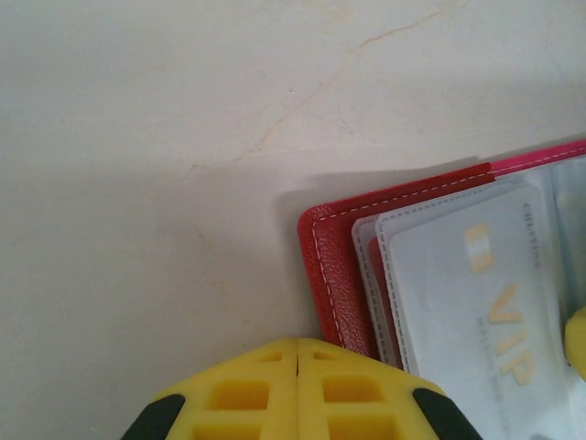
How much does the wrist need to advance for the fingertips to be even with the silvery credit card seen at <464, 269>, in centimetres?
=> 0.6 centimetres
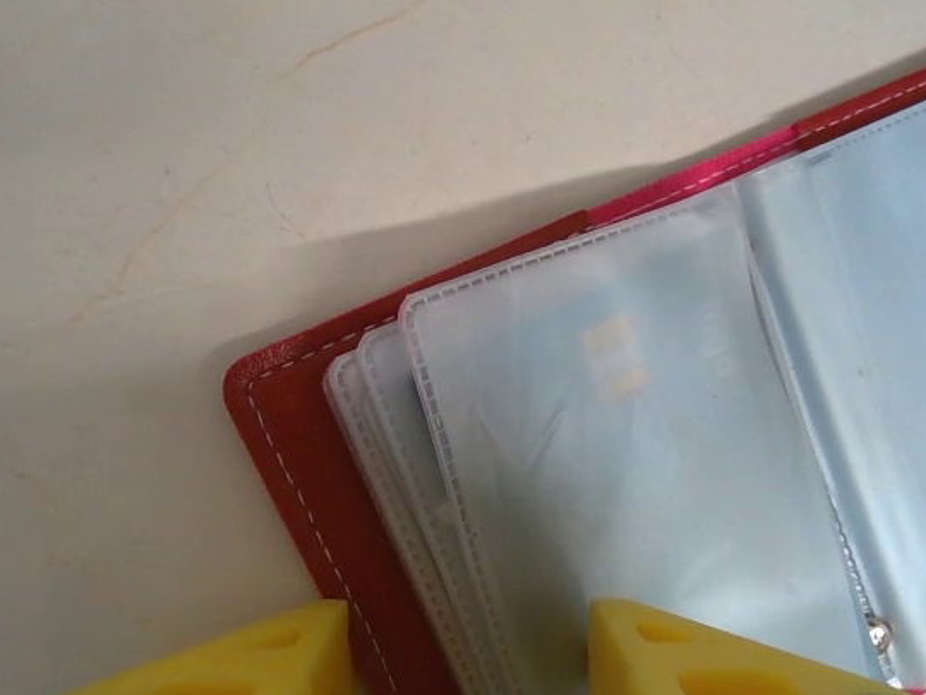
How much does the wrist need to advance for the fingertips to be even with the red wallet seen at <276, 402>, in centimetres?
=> 1.1 centimetres
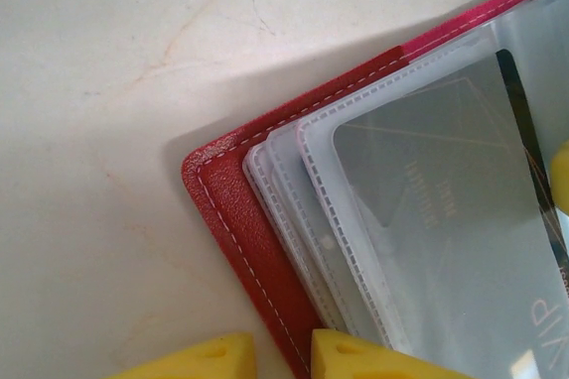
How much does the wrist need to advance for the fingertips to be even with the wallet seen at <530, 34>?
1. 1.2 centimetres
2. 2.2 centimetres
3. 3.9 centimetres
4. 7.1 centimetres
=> 3
